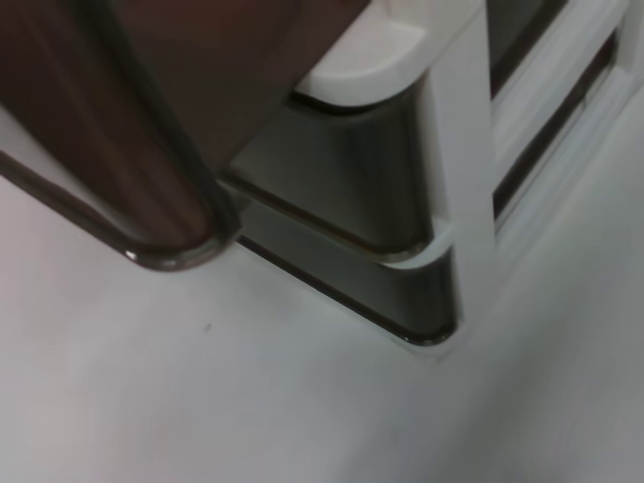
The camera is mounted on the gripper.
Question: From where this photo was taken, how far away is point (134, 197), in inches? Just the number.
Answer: 5.0

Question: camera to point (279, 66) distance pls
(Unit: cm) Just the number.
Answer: 14.8

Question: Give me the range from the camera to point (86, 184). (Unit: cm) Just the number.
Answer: 12.4

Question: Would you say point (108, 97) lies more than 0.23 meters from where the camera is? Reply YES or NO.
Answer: NO.

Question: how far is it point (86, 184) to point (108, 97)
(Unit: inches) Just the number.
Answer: 0.9

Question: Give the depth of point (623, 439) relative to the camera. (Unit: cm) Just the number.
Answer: 29.5

